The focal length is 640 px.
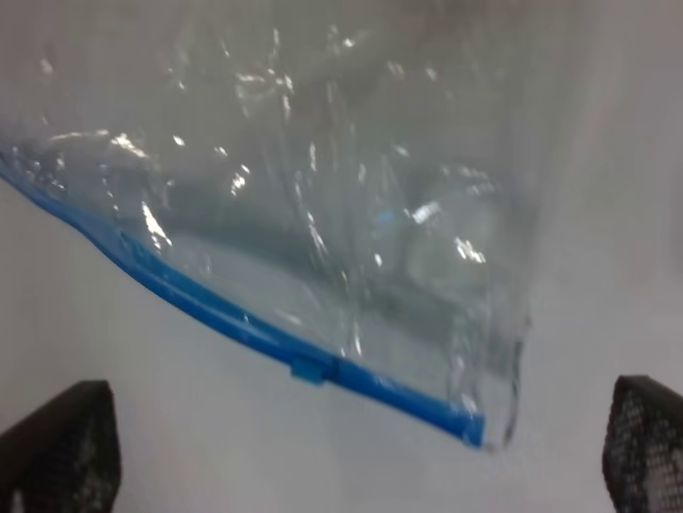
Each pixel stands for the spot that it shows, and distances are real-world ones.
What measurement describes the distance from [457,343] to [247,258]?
9.0cm

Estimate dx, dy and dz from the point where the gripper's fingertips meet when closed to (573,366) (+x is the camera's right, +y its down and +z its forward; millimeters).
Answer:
(57, -3, 50)

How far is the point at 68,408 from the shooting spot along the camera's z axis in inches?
4.08

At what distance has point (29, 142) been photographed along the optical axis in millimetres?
321

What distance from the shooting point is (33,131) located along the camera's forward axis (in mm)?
318

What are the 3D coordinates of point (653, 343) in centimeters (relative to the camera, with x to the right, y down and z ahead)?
(7.6, 2.0, 15.7)

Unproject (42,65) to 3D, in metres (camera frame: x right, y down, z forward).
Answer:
(-0.140, -0.092, 0.307)

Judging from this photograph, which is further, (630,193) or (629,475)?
(630,193)

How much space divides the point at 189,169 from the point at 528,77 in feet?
0.457

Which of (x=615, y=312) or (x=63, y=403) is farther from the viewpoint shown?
(x=615, y=312)

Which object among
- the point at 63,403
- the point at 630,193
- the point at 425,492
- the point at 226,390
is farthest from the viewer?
the point at 226,390

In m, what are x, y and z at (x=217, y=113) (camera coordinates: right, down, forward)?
(-0.046, -0.055, 0.242)

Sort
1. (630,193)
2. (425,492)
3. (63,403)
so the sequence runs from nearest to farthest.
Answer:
(63,403) → (630,193) → (425,492)

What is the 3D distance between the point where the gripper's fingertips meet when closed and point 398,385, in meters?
0.088

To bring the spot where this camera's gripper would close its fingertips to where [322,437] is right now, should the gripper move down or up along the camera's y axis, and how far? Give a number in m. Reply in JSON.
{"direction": "down", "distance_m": 0.033}

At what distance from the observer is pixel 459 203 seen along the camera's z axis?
18.5 cm

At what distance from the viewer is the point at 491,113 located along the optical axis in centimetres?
17.7

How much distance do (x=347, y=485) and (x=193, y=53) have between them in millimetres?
168

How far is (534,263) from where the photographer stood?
0.173 metres

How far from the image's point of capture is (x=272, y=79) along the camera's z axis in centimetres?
22.3

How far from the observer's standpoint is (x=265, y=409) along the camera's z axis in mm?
247

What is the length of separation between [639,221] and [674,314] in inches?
0.92

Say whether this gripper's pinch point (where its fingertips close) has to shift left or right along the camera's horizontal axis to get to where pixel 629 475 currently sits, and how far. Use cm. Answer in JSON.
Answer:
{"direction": "right", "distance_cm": 4.5}

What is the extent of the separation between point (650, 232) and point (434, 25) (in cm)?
8.1

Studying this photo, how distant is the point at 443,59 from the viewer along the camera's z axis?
0.183m

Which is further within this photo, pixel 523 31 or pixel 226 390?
pixel 226 390

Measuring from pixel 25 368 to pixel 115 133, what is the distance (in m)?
0.159
